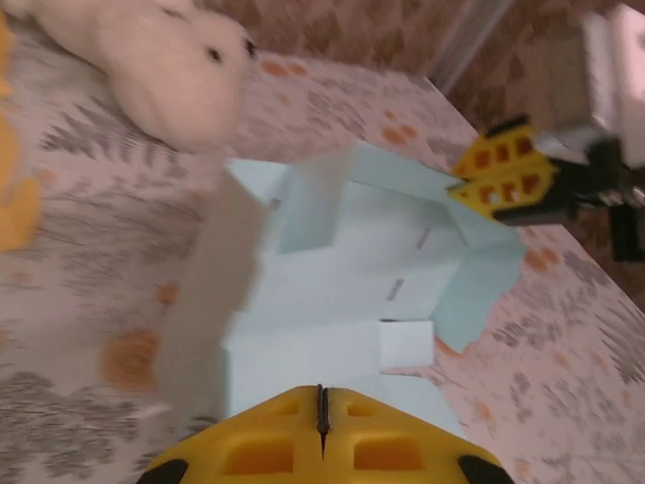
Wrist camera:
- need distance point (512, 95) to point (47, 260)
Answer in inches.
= 29.0
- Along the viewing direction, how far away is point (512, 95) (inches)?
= 29.4
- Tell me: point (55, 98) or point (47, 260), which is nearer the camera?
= point (47, 260)
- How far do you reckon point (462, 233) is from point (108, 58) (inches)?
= 11.6
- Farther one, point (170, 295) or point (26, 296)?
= point (170, 295)
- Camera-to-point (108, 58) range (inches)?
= 12.8
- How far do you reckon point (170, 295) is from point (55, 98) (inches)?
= 8.7
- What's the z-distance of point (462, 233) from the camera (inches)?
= 12.5
